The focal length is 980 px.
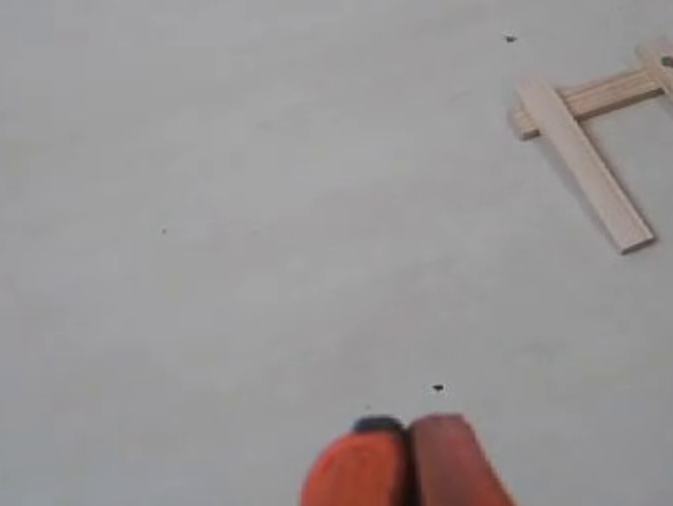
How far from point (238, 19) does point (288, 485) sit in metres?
0.29

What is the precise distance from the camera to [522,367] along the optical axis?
442mm

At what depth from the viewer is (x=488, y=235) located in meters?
0.48

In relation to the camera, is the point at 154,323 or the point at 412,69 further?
the point at 412,69

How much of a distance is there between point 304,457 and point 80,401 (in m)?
0.10

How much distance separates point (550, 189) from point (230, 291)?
0.555 feet

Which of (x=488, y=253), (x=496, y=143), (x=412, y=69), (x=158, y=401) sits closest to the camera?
(x=158, y=401)

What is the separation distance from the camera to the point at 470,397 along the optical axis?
0.43 metres

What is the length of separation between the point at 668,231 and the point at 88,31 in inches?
13.62

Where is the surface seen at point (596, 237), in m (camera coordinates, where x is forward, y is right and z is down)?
(0.478, 0.128, -0.008)

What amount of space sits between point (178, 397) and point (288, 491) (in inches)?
2.64

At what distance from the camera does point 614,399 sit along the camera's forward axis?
0.43m

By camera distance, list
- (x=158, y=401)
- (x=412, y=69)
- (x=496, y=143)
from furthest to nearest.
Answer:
(x=412, y=69)
(x=496, y=143)
(x=158, y=401)

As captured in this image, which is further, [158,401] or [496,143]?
[496,143]

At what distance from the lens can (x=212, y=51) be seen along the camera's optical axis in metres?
0.57

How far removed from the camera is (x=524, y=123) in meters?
0.52

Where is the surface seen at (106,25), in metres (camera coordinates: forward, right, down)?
(0.584, -0.134, -0.133)

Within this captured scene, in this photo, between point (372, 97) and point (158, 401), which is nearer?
point (158, 401)

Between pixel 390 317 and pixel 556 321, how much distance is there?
7.7 centimetres

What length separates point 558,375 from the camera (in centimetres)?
43.8

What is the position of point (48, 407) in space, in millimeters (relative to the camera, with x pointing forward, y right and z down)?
(446, -126, 67)

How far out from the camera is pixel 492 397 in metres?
0.43

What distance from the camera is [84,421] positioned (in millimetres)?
441
